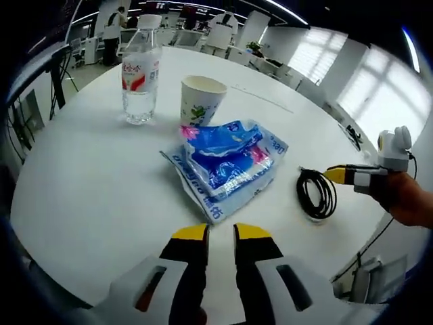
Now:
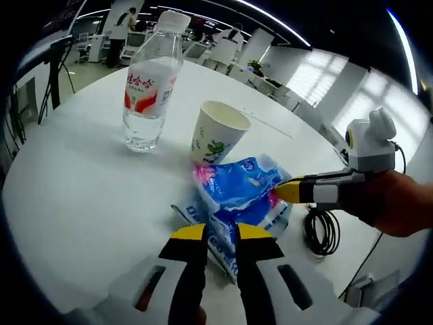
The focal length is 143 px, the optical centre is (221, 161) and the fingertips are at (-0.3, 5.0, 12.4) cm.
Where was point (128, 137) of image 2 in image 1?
[129, 113]
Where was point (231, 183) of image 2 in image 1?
[213, 138]
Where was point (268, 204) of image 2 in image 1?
[252, 159]
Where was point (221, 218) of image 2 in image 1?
[201, 164]
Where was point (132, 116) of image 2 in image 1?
[129, 95]
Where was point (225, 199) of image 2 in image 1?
[204, 147]
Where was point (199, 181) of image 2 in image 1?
[184, 138]
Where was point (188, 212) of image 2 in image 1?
[174, 159]
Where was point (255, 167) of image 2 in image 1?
[240, 128]
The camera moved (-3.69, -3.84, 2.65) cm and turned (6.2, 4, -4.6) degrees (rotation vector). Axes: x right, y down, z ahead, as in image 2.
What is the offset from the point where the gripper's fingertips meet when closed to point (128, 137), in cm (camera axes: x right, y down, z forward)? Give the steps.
Match in image 1: (129, 113)
Lens distortion: too large to triangulate
Depth by eye: about 15.6 cm
Right of the camera: about -12.0 cm
Down from the camera: about -3.2 cm
Offset = (right, down, depth) - fingertips = (-12.0, -3.2, 15.6) - (-0.3, 5.0, 12.4) = (-11.7, -8.2, 3.2) cm
Between the fingers? no
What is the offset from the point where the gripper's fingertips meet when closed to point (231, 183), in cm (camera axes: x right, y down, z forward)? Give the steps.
Match in image 1: (213, 138)
Lens distortion: small
Without the rotation = (213, 138) rotated by (-6.2, -4, 4.6) degrees = (204, 153)
Disparity in y = 153 - 183 = -30 px
Pixels from centre = 153 - 161 = -8 px
Depth = (focal length * move down - pixels from centre * move ahead) / disparity = (143 * (-3.84) - (-8) * 2.65) / (-30) = (-549.12 - (-21.2)) / (-30) = -527.92 / (-30) = 17.6 cm
Right of the camera = (x - centre x) * depth / focal length = (231 - 221) * 17.6 / 143 = 1.2 cm
Down from the camera = (y - centre y) * depth / focal length = (183 - 161) * 17.6 / 143 = 2.7 cm
Offset = (right, down, depth) - fingertips = (1.2, 2.7, 17.6) - (-0.3, 5.0, 12.4) = (1.5, -2.3, 5.2) cm
Between the fingers? no
